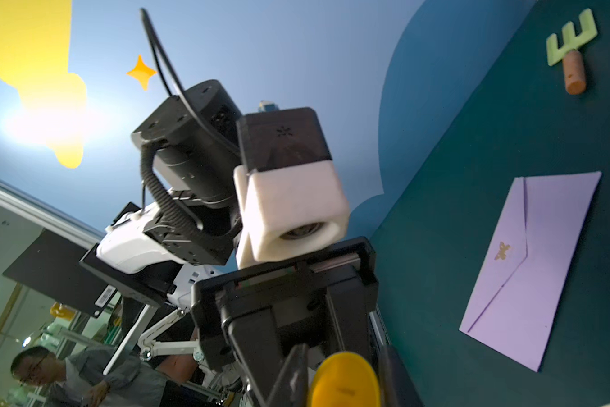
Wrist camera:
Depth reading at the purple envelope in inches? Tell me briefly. 14.0 inches from the camera.
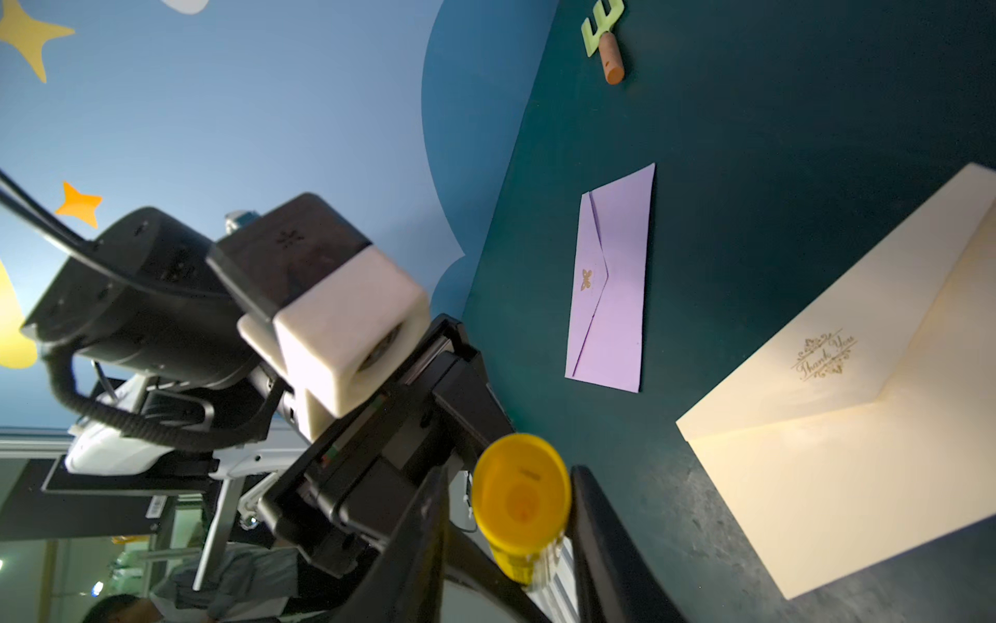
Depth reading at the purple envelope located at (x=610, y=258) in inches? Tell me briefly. 15.5 inches from the camera.
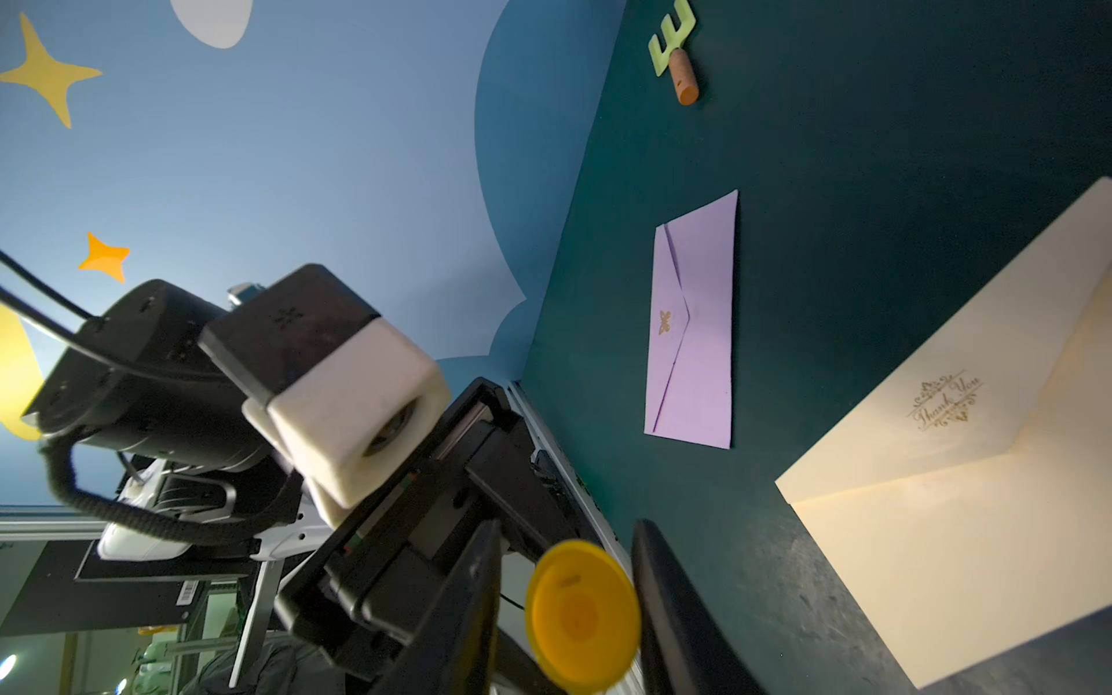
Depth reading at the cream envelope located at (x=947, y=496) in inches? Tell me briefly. 7.9 inches from the camera.
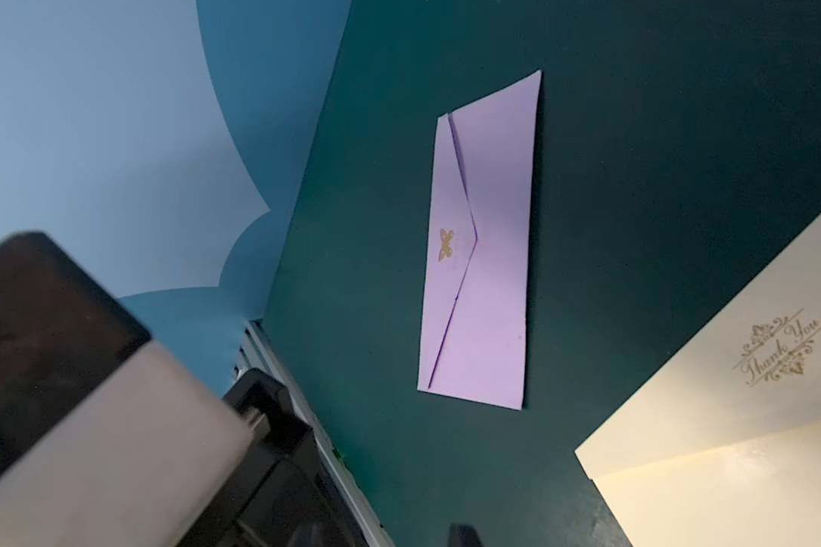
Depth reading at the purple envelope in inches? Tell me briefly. 15.0 inches from the camera.
